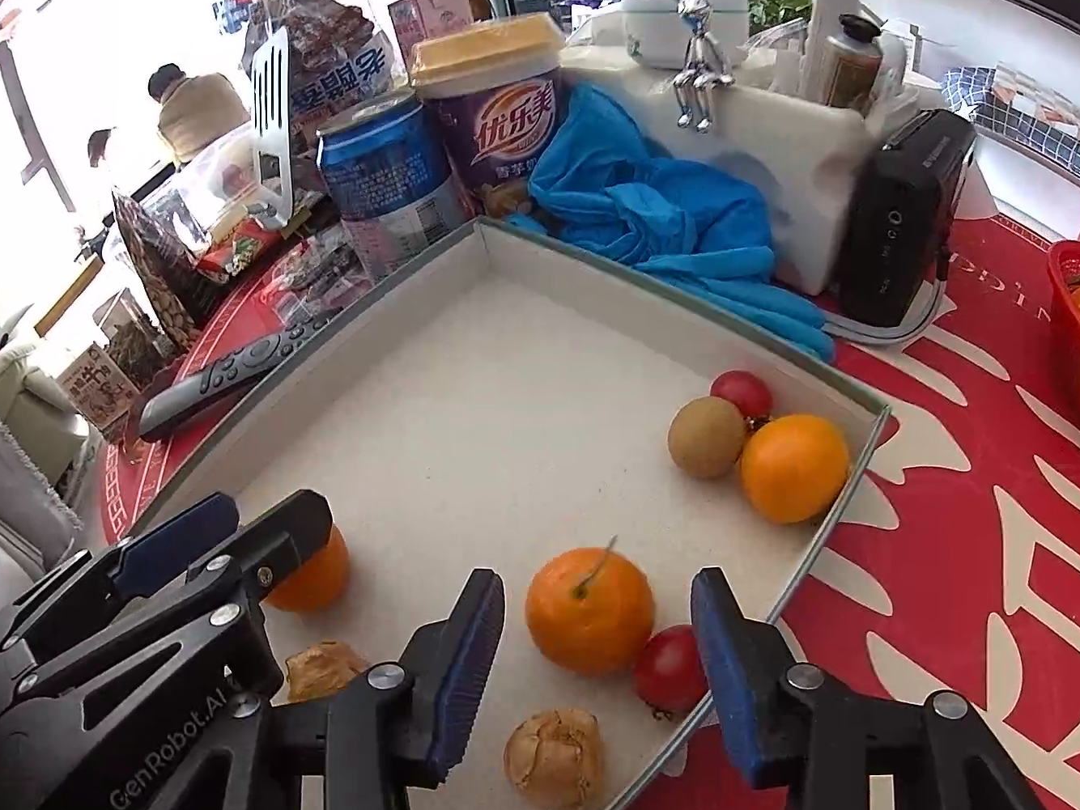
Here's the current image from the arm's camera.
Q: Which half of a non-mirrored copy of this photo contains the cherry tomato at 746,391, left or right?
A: right
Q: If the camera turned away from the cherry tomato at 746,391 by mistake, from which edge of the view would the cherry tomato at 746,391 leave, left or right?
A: right
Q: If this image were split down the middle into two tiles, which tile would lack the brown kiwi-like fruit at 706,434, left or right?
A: left
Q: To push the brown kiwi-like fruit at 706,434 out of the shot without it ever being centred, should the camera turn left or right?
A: left
